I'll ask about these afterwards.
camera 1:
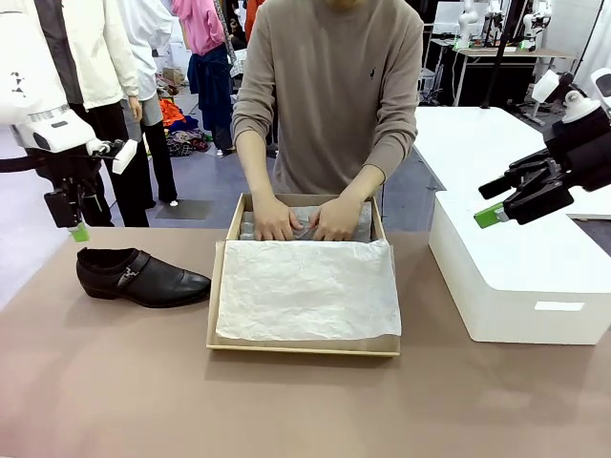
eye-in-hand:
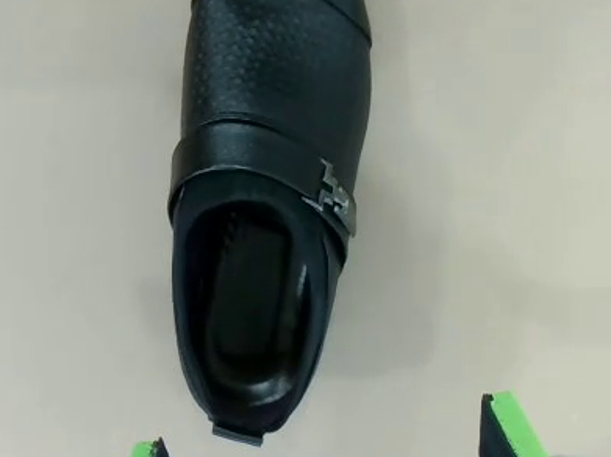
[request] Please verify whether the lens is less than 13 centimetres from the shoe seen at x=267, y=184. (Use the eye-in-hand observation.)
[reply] No.
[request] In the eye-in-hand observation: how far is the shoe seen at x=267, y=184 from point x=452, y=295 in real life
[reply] The distance is about 16.4 centimetres.
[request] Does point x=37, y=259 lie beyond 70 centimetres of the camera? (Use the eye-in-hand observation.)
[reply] No.
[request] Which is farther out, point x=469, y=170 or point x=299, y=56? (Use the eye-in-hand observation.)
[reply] Looks like point x=469, y=170.
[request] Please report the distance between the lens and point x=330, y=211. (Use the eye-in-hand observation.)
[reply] The camera is 23.5 centimetres from point x=330, y=211.
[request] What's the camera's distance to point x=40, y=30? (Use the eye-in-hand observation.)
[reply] Looks like 28.3 centimetres.
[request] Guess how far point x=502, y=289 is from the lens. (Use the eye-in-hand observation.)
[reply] Roughly 33.0 centimetres.
